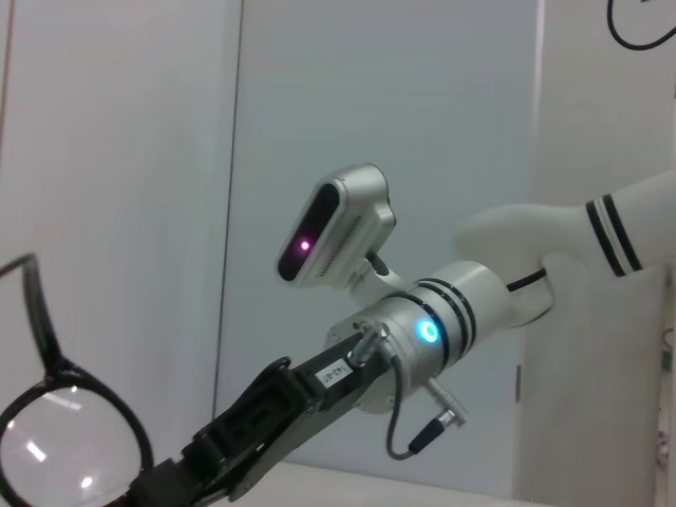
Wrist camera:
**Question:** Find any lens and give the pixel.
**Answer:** (63, 445)

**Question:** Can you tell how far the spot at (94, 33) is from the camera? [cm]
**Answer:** ~61.7 cm

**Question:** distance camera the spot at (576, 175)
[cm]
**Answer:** ~173.5 cm

